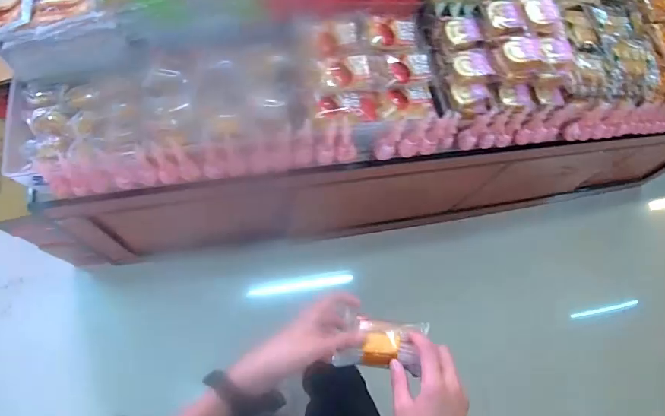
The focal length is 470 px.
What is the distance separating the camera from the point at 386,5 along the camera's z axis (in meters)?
0.90

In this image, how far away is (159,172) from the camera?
83.8 cm

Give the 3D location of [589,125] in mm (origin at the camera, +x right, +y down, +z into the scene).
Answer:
(658, -199, 1042)

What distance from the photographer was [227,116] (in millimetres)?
853

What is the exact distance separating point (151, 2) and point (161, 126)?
0.24 m

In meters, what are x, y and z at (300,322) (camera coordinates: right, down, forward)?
(-0.030, 0.112, 0.447)

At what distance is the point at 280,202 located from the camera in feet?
3.98

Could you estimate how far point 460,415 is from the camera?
0.45 m

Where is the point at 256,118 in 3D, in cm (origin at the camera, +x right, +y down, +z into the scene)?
(-14.0, -16.7, 85.3)

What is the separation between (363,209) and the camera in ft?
4.75

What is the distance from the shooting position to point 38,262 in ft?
4.83

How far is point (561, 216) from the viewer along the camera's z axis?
185.6 cm

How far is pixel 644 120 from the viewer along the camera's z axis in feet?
3.50
